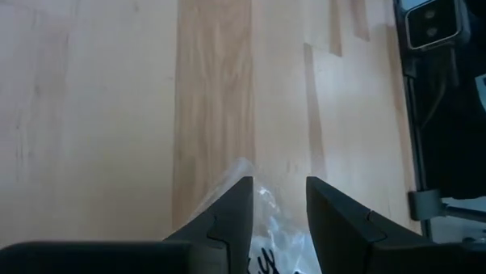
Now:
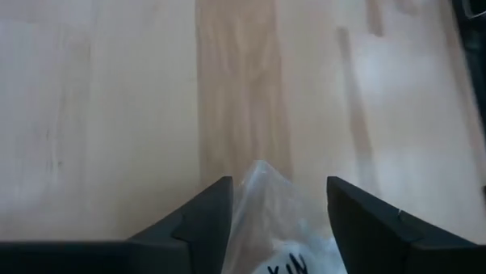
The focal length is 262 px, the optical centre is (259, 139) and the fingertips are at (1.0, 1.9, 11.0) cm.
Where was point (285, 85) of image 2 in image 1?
[255, 90]
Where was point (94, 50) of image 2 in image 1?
[73, 43]
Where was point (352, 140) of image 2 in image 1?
[309, 143]
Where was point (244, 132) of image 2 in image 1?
[215, 131]
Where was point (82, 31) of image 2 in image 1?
[61, 24]
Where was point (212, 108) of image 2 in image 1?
[188, 108]
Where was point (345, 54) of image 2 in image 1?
[308, 67]
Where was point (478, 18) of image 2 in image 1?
[416, 50]
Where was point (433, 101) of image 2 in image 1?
[375, 115]
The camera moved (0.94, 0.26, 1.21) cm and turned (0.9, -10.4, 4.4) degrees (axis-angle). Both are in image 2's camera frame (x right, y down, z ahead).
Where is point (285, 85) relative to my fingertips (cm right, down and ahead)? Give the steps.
In image 1: (255, 90)
Lens distortion: small
Corrected for the turn = (255, 90) rotated by (-0.9, 10.4, -4.4) degrees = (299, 92)
Parallax in x = 299 − 285 = 14 px
Pixels from centre = 299 − 259 = 40 px
Depth = (focal length × move right − pixels from centre × move ahead) ÷ parallax = (262 × 0.94 − 40 × 1.21) ÷ 14 = (246.28 − 48.4) ÷ 14 = 197.88 ÷ 14 = 14.1 cm
Right of the camera = (x − centre x) × depth ÷ focal length = (285 − 259) × 14.1 ÷ 262 = 1.4 cm
Down from the camera = (y − centre y) × depth ÷ focal length = (85 − 139) × 14.1 ÷ 262 = -2.9 cm
From the fingertips = (right, down, depth) − fingertips = (1.4, -2.9, 14.1) − (1.0, 1.9, 11.0) = (0.4, -4.8, 3.1) cm
Between the fingers? no
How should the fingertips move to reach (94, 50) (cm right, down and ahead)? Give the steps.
In image 1: (73, 43)
Lens distortion: small
Corrected for the turn = (73, 43) rotated by (-0.9, 10.4, -4.4) degrees = (132, 68)
Parallax in x = 132 − 94 = 38 px
Pixels from centre = 132 − 259 = -127 px
Depth = (focal length × move right − pixels from centre × move ahead) ÷ parallax = (262 × 0.94 − (-127) × 1.21) ÷ 38 = (246.28 − (-153.67)) ÷ 38 = 399.95 ÷ 38 = 10.5 cm
Right of the camera = (x − centre x) × depth ÷ focal length = (94 − 259) × 10.5 ÷ 262 = -6.6 cm
Down from the camera = (y − centre y) × depth ÷ focal length = (50 − 139) × 10.5 ÷ 262 = -3.6 cm
From the fingertips = (right, down, depth) − fingertips = (-6.6, -3.6, 10.5) − (1.0, 1.9, 11.0) = (-7.6, -5.5, -0.5) cm
Between the fingers? no
